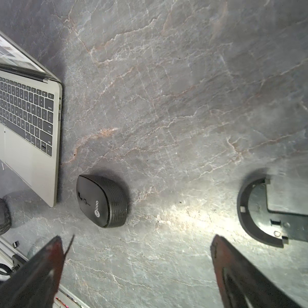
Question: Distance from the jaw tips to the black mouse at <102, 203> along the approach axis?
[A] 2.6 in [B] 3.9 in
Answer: B

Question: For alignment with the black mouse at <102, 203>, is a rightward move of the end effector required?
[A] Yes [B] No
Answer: B

